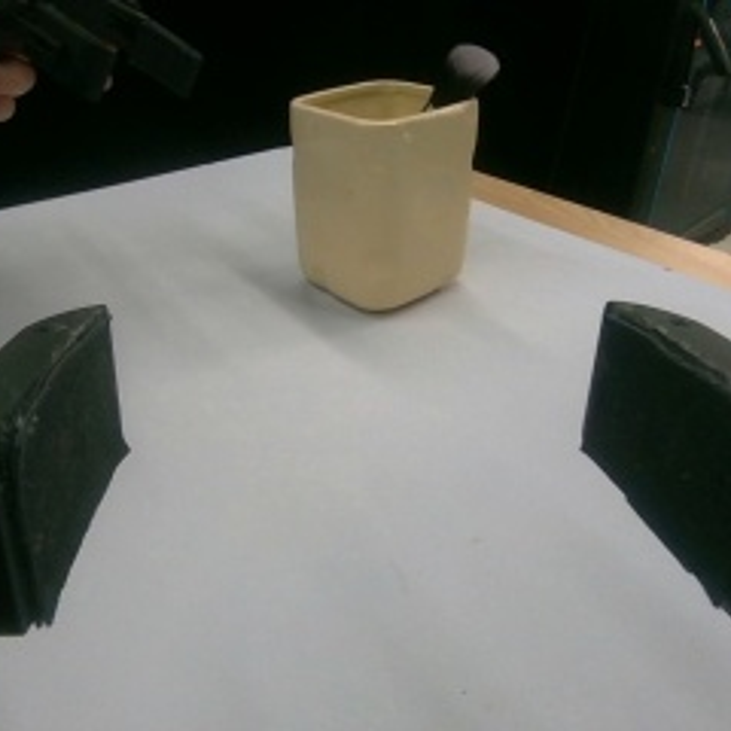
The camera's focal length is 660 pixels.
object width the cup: 3.9 inches
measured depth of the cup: 13.4 inches
